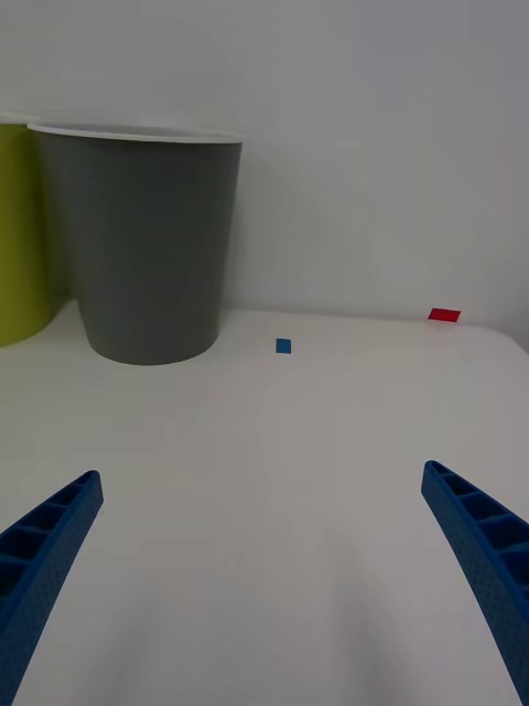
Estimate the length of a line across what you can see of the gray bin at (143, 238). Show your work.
Physical size ~ 27.9 cm
Edges: (123, 362), (136, 129)
Apparent size = sqrt((136 - 123)**2 + (362 - 129)**2) = 233 px
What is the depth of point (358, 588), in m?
0.270
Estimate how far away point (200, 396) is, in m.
0.434
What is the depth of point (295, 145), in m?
0.525
